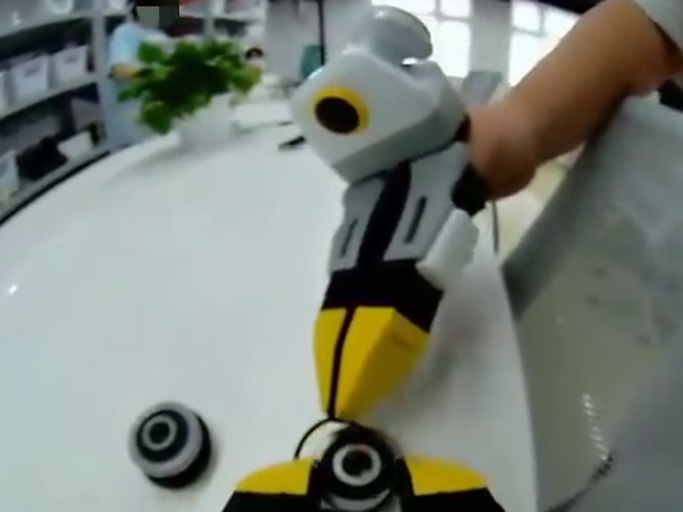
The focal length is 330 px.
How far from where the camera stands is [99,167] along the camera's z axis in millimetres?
863

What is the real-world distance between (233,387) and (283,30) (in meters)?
5.24

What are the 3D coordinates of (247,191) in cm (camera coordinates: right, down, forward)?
(-13.0, -9.2, 44.0)

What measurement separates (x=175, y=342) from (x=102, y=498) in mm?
120

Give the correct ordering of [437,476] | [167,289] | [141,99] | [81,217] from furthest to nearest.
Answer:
[141,99], [81,217], [167,289], [437,476]

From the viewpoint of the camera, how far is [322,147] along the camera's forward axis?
6.76 inches

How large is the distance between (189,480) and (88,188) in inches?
32.56

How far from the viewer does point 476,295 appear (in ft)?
0.77

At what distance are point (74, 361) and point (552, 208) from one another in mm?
408

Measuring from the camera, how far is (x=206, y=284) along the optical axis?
0.26m

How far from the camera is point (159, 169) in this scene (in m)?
0.64

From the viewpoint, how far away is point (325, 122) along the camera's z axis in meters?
0.16

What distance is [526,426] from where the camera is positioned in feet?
0.46

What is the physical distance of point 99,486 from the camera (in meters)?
0.11

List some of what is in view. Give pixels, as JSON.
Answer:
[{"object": "thin black rubber ring", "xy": [301, 444]}]

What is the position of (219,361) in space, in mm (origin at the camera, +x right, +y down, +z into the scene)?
(-78, 64, 190)

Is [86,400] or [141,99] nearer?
[86,400]

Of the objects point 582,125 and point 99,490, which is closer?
point 99,490
